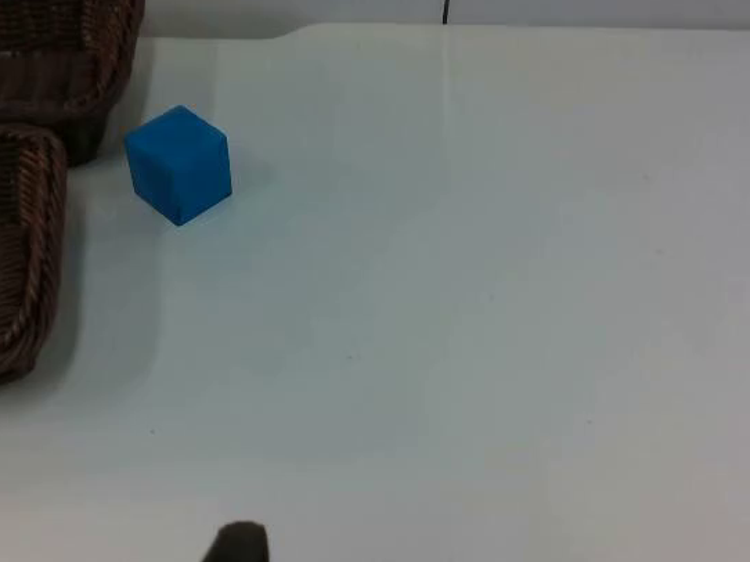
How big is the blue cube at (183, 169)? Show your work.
Actual size ≈ 6.7 cm
Opposite edges: (153, 119), (207, 208)
Size in the image = √((207 - 153)² + (208 - 119)²) = 104 px
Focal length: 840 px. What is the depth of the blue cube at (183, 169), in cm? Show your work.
Distance = focal length · actual size / size in the image = 840 · 6.7 / 104 = 54.1 cm
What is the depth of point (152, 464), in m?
0.450
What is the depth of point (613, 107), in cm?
65.1
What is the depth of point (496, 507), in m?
0.431
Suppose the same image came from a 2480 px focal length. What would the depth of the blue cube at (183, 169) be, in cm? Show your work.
Distance = focal length · actual size / size in the image = 2480 · 6.7 / 104 = 159.8 cm
